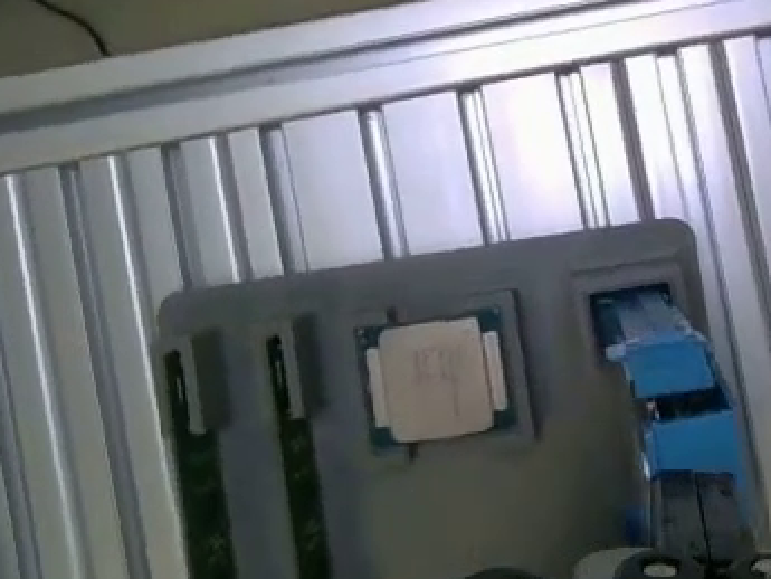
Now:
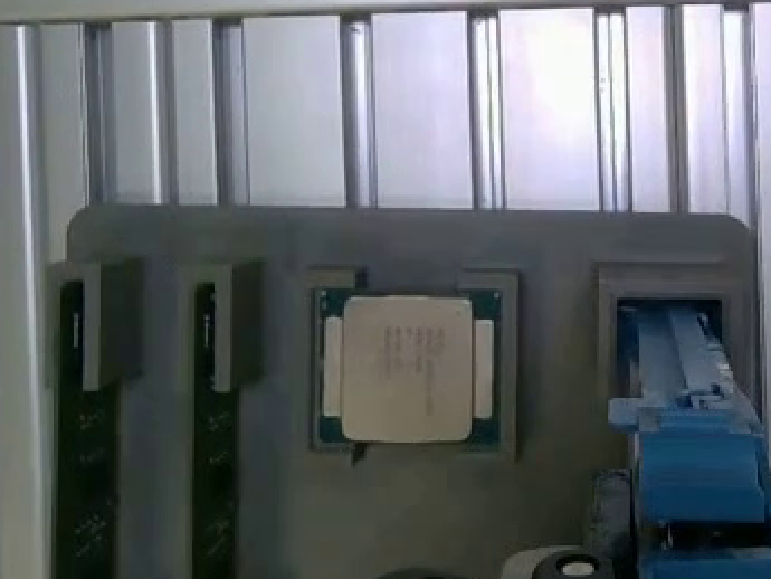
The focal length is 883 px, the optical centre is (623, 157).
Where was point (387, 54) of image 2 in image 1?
[398, 133]
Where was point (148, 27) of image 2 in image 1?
[209, 142]
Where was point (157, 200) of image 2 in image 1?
[234, 275]
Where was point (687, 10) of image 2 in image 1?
[628, 61]
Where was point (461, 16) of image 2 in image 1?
[451, 94]
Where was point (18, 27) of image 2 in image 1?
[109, 157]
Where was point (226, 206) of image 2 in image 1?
[288, 274]
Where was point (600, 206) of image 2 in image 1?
[583, 226]
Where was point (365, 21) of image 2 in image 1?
[377, 110]
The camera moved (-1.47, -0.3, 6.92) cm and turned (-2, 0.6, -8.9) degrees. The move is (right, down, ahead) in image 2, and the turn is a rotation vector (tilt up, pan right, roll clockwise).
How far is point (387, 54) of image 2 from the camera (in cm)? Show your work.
In image 1: (398, 133)
Lens distortion: small
Without the rotation = (398, 133) rotated by (2, -0.6, 8.9) degrees = (397, 67)
Shift in y = 67 − 54 = 13 px
Pixels from centre = 67 − 157 = -90 px
Depth = (focal length × move down − pixels from centre × move ahead) / shift = (883 × (-0.3) − (-90) × 6.92) / 13 = (-264.9 − (-622.8)) / 13 = 357.9 / 13 = 27.5 cm
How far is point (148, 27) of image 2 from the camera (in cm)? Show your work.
In image 1: (209, 142)
Lens distortion: small
Without the rotation = (209, 142) rotated by (2, -0.6, 8.9) degrees = (206, 46)
Shift in x = 206 − 148 = 58 px
Pixels from centre = 206 − 623 = -417 px
Depth = (focal length × move right − pixels from centre × move ahead) / shift = (883 × (-1.47) − (-417) × 6.92) / 58 = (-1298.01 − (-2885.64)) / 58 = 1587.63 / 58 = 27.4 cm
